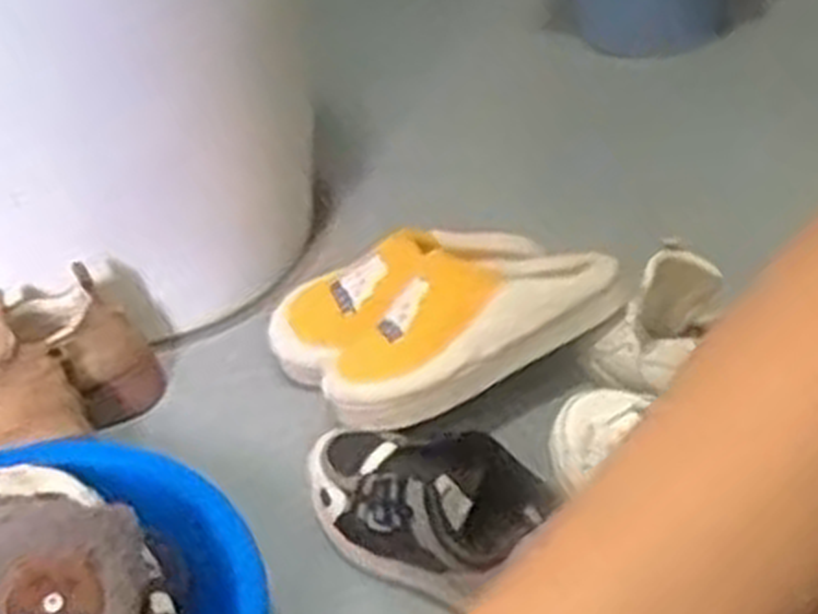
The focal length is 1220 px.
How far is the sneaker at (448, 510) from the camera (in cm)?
88.9
